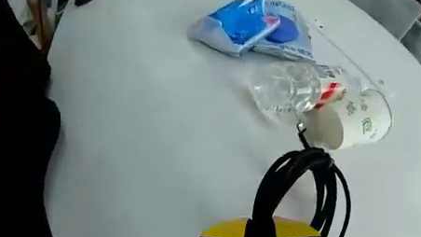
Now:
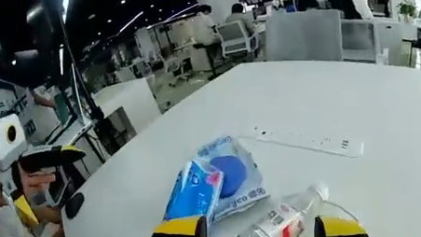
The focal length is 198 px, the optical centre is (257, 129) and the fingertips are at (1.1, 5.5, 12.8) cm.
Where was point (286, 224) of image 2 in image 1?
[335, 81]
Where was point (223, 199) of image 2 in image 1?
[268, 40]
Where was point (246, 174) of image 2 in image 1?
[297, 37]
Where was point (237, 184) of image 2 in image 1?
[286, 38]
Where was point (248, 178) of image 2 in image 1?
[298, 41]
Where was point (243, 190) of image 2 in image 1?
[291, 45]
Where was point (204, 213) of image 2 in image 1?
[246, 38]
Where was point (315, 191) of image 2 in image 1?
[359, 83]
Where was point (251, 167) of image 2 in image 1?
[304, 36]
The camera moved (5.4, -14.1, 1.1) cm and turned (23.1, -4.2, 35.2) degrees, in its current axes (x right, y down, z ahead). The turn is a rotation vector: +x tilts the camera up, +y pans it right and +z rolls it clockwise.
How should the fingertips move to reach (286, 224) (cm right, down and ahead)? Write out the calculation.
In image 1: (335, 81)
Lens distortion: too large to triangulate
Depth by eye ≈ 22.9 cm
Right of the camera ≈ 3.7 cm
Down from the camera ≈ 12.0 cm
From the fingertips = (right, down, depth) − fingertips = (3.7, 12.0, 22.9) − (1.1, 5.5, 12.8) = (2.6, 6.5, 10.1) cm
Between the fingers? no
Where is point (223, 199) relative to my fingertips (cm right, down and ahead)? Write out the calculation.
In image 1: (268, 40)
Lens distortion: too large to triangulate
Depth by eye ≈ 34.3 cm
Right of the camera ≈ -6.3 cm
Down from the camera ≈ 12.7 cm
From the fingertips = (right, down, depth) − fingertips = (-6.3, 12.7, 34.3) − (1.1, 5.5, 12.8) = (-7.4, 7.2, 21.5) cm
Between the fingers? no
